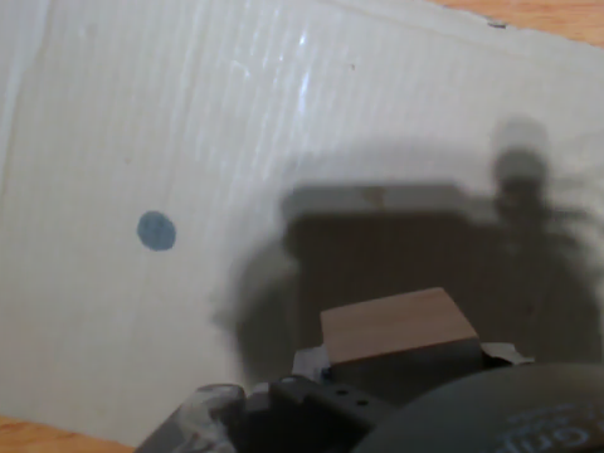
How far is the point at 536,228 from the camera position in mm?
318

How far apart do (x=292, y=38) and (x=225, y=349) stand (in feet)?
0.580

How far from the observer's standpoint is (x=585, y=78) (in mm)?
305

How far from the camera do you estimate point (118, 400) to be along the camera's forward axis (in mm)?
335

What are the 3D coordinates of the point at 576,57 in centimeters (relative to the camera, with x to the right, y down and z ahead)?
(14.5, -8.9, 30.3)

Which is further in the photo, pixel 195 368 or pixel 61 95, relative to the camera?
pixel 195 368

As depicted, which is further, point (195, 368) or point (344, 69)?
point (195, 368)

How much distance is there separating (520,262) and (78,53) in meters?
0.265

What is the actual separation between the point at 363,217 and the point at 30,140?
184 mm

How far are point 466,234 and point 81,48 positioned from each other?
230 millimetres

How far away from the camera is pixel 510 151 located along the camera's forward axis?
1.020 feet

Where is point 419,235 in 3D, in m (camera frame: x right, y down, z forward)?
(0.066, 0.005, 0.319)

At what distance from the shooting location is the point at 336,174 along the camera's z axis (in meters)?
0.312

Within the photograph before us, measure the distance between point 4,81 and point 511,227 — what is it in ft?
0.933

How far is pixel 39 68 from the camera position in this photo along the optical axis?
0.301 metres

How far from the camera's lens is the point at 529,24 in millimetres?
302

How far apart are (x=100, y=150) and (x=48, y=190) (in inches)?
1.44

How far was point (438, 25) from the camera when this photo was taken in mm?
300

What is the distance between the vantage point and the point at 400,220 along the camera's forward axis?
12.48 inches

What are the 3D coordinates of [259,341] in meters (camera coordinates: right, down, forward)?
(-0.024, 0.067, 0.329)

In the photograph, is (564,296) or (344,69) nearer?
(344,69)
